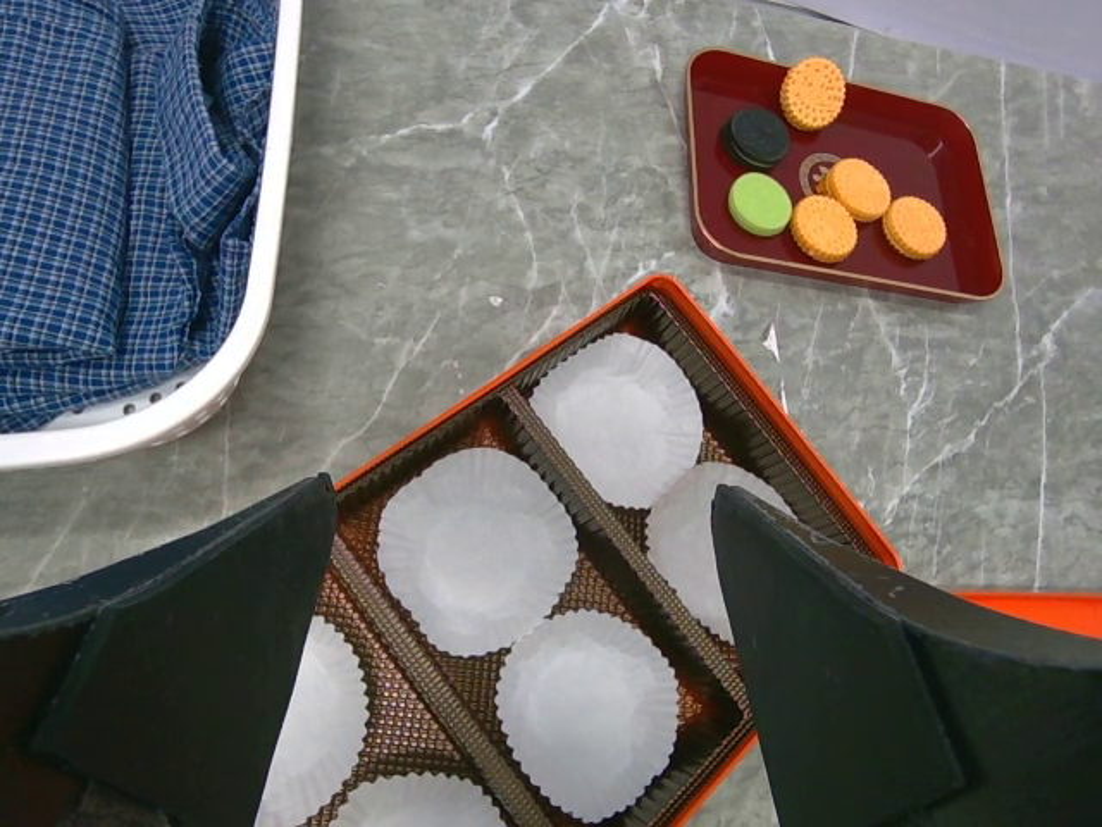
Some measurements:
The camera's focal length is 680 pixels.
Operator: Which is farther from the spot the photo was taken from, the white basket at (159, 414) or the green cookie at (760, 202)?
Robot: The green cookie
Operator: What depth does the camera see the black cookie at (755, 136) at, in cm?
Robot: About 45.7 cm
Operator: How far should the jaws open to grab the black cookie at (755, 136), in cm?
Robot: About 4.4 cm
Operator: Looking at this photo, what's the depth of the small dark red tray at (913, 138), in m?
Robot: About 0.514 m
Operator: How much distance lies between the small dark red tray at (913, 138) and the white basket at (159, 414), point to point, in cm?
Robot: About 54.6 cm
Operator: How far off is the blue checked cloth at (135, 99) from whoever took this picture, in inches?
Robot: About 13.2 in
